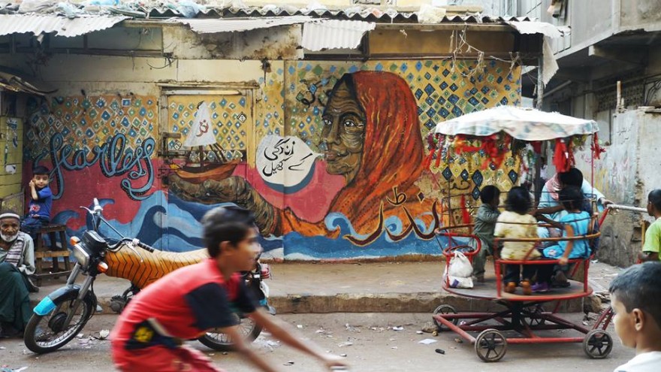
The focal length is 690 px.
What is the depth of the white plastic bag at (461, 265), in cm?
712.9
